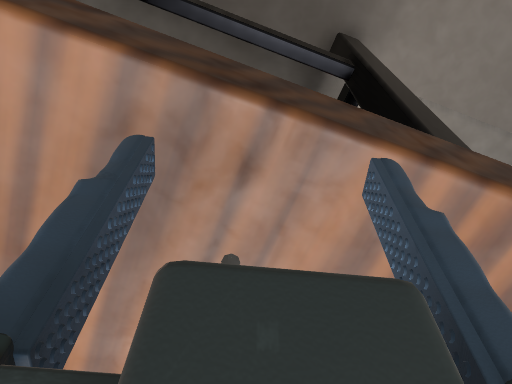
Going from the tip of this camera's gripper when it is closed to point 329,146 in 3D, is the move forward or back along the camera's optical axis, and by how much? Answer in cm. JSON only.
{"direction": "forward", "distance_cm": 9.9}

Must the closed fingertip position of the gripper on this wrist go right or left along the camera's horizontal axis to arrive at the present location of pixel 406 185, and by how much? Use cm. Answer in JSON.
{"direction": "right", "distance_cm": 4.8}

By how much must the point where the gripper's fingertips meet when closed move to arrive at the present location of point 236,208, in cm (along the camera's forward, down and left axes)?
(12.2, 2.1, 1.5)

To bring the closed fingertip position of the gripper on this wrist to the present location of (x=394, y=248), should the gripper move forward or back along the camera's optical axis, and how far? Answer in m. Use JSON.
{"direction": "back", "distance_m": 0.038}

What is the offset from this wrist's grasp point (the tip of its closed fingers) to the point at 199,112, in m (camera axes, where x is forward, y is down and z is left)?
(0.090, -0.037, 0.035)

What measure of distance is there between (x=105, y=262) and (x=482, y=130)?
1.24 metres

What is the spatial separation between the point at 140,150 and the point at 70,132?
137mm

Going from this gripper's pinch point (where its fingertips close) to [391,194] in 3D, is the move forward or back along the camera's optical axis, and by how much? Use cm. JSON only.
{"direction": "back", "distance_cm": 2.8}

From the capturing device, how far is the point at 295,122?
260mm

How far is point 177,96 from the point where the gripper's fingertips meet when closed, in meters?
0.11

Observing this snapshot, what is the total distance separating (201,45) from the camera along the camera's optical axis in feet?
3.48

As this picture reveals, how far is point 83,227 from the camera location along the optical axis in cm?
10.7

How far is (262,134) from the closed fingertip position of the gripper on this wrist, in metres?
0.10

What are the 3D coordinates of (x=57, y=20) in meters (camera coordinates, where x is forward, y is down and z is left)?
(0.239, -0.094, 0.108)

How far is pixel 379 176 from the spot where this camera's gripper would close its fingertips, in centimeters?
4.4

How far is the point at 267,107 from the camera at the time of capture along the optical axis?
0.843ft

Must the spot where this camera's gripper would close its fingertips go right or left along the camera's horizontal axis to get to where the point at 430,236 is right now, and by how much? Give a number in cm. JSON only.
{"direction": "right", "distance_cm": 4.5}

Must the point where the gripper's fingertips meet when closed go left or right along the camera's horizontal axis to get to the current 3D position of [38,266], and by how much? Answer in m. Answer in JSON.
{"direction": "left", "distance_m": 0.048}

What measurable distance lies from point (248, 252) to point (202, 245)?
0.107ft

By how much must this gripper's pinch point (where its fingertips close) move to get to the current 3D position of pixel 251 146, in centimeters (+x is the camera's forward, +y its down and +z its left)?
(10.0, -1.8, 0.5)
